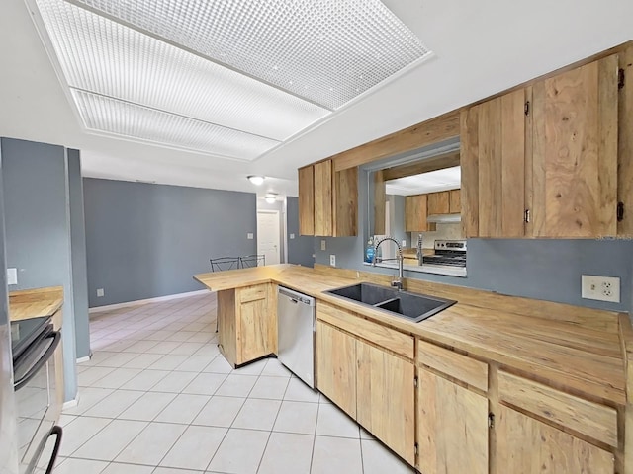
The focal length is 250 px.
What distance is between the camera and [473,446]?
1.14 meters

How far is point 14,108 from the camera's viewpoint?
1.50 metres

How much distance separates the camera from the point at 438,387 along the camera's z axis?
126cm

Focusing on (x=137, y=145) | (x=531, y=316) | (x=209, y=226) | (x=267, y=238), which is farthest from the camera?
(x=267, y=238)

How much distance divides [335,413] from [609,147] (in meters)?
2.21

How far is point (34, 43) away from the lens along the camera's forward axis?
3.40 feet

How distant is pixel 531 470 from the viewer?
98cm

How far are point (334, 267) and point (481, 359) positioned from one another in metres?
1.82

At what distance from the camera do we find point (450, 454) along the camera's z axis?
48.4 inches

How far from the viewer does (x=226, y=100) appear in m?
1.61

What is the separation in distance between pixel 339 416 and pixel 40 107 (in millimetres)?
2871

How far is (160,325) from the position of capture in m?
3.72

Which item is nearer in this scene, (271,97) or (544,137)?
(544,137)

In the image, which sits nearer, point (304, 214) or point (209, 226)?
point (304, 214)

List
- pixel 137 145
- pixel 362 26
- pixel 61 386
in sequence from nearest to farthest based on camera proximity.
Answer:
1. pixel 362 26
2. pixel 61 386
3. pixel 137 145

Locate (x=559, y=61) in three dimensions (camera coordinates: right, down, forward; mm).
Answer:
(1061, -767, 1093)

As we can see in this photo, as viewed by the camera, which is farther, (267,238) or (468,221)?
(267,238)

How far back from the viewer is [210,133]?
215 cm

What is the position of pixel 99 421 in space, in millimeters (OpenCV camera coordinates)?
(-1607, 1365, 1852)

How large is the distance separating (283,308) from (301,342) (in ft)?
1.25

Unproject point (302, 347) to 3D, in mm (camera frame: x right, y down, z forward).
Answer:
(-129, 991, 2248)

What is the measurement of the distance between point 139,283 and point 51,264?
10.2 feet

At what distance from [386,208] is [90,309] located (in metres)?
5.14
